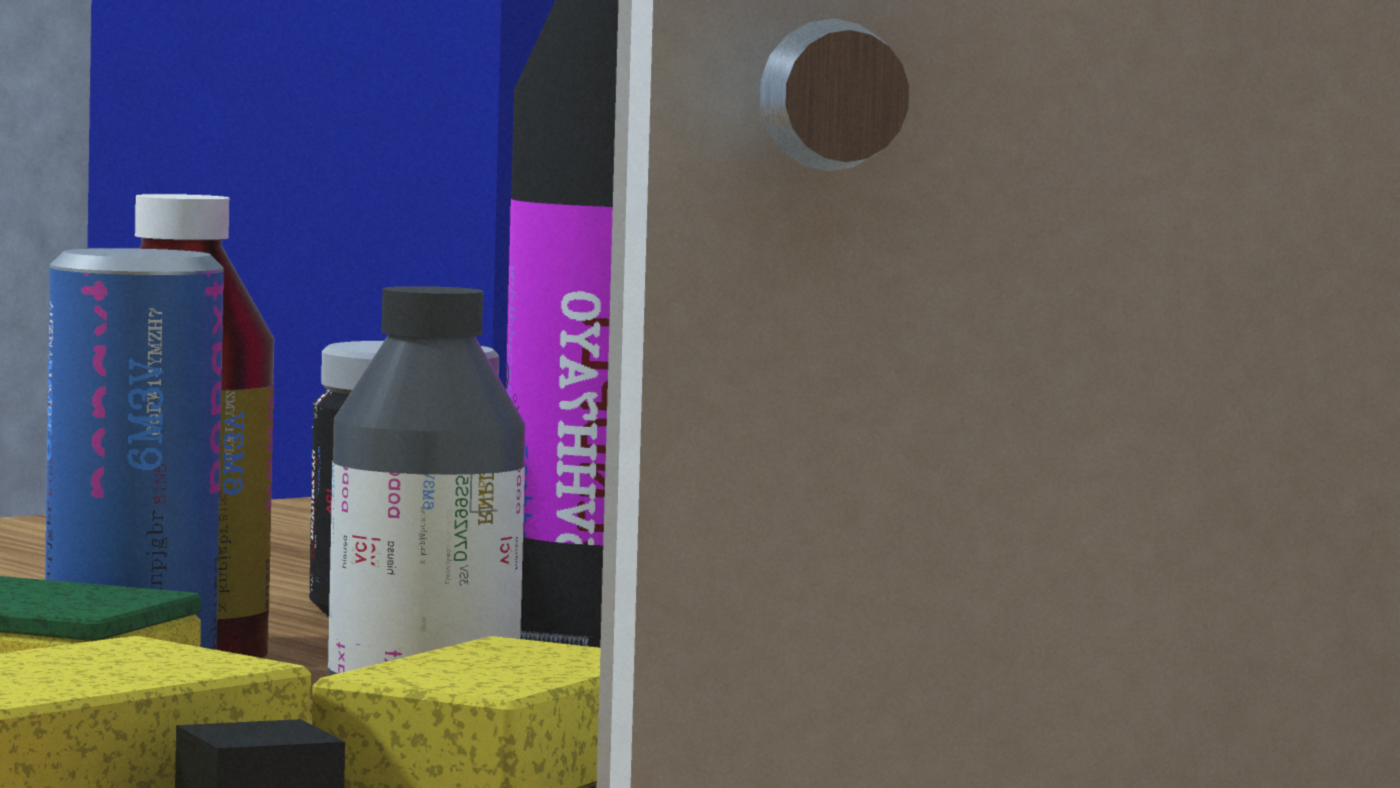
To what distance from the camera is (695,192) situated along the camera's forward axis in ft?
2.453

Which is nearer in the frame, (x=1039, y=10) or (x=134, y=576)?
(x=1039, y=10)

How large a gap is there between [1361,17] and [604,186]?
529mm

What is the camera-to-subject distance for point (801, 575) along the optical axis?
29.97 inches

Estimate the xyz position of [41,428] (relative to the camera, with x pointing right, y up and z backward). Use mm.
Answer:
(-884, -46, -5366)

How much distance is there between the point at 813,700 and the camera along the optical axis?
765 millimetres

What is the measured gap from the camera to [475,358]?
46.52 inches

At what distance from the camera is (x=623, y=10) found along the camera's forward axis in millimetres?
948

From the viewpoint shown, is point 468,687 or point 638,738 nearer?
point 638,738

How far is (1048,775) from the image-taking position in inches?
30.73

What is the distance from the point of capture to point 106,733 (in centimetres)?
98.7

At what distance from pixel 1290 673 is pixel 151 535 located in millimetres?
510

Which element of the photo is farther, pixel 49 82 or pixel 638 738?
pixel 49 82

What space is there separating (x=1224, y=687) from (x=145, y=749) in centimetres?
32.0

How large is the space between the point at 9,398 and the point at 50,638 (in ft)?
13.886

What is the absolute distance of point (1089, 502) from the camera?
778 mm

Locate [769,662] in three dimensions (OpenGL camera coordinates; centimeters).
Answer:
(1.3, -5.1, -76.1)
